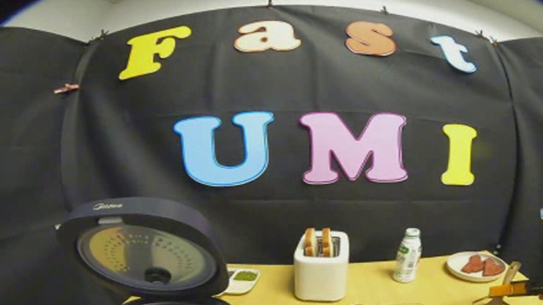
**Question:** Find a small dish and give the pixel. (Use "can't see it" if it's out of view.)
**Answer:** (241, 279)

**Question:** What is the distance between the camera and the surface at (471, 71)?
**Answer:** 749 millimeters

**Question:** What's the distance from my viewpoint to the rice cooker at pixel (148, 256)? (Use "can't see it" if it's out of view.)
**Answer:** 326 millimeters

